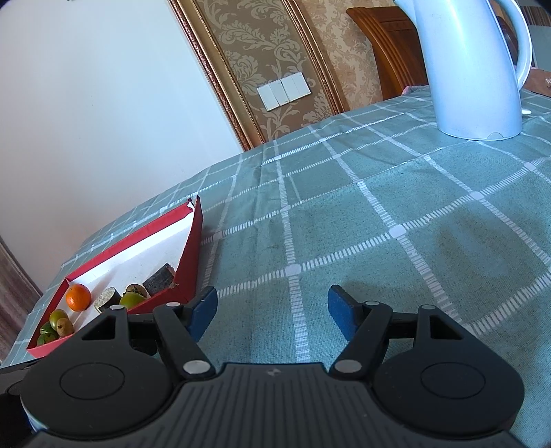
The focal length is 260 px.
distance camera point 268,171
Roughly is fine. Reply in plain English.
I'd estimate 43 centimeters.
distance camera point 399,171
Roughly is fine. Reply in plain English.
I'd estimate 26 centimeters.
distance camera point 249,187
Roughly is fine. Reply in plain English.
I'd estimate 40 centimeters.
